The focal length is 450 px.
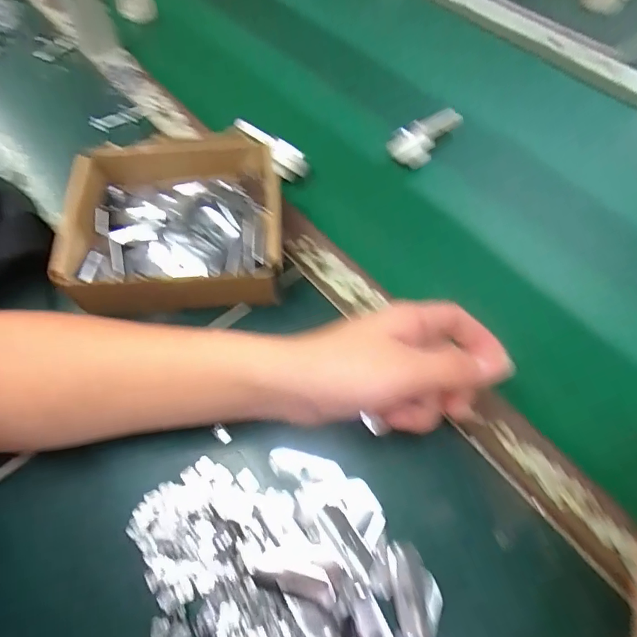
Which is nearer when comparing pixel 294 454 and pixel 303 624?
pixel 303 624

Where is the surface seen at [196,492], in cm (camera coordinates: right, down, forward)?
(-8.3, 11.9, 30.9)

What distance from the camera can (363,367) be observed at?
267mm

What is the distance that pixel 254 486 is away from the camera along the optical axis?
31.2 cm

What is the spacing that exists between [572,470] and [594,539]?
4.4cm

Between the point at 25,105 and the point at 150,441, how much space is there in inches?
17.50

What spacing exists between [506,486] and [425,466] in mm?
55

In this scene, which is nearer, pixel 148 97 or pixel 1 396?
pixel 1 396

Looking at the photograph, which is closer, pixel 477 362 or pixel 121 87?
pixel 477 362

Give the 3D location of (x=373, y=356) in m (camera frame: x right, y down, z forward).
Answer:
(0.033, 0.023, 0.270)

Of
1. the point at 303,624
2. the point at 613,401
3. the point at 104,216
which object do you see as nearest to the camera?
the point at 303,624

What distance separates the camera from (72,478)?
330 mm

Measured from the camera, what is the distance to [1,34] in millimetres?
555

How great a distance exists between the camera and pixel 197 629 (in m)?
0.272

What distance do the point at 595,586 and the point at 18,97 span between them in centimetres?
72.0

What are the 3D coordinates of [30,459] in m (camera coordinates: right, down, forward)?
(-0.208, 0.101, 0.325)

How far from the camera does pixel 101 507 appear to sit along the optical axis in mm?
329

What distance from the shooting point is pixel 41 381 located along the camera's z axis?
0.274 metres

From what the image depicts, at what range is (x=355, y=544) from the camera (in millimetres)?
291

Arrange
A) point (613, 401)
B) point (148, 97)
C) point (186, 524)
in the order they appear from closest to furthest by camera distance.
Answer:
point (186, 524) < point (613, 401) < point (148, 97)

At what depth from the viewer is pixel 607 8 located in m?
0.588

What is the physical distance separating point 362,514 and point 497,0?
672mm

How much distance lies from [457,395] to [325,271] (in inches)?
6.48
